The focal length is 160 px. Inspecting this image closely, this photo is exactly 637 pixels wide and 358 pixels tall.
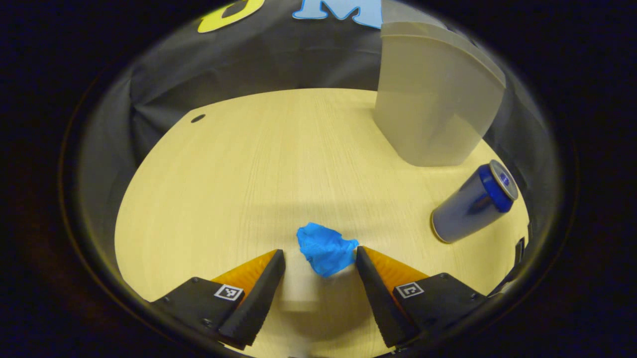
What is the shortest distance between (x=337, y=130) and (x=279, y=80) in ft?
1.205

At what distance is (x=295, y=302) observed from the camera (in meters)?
0.116

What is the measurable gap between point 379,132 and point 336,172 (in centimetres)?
16.4

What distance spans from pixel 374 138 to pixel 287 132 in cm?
16.8

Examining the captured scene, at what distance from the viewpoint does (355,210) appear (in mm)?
185

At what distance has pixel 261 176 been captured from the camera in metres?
0.217

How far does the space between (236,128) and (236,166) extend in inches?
5.68

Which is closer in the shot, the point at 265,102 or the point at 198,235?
the point at 198,235

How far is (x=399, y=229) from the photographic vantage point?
0.167 metres

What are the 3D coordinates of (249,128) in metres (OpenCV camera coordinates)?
(-0.149, -0.138, 0.303)

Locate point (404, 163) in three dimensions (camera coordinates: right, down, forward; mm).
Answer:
(145, -39, 238)

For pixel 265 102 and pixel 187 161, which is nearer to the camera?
pixel 187 161

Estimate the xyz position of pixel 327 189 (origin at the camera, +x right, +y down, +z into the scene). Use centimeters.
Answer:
(1.3, 0.8, 20.4)

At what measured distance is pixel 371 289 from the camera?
0.280 feet

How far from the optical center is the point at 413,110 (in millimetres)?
183

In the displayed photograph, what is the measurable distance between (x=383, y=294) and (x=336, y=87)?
0.629 meters

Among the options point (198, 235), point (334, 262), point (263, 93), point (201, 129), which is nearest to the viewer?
point (334, 262)

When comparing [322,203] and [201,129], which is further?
[201,129]

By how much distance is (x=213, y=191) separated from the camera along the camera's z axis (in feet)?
0.654

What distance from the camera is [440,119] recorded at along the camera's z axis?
15.3 cm

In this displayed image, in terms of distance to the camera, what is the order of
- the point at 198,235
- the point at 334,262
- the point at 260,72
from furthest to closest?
the point at 260,72 > the point at 198,235 > the point at 334,262

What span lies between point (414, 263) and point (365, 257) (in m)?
0.082

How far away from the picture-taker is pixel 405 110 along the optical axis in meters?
0.200
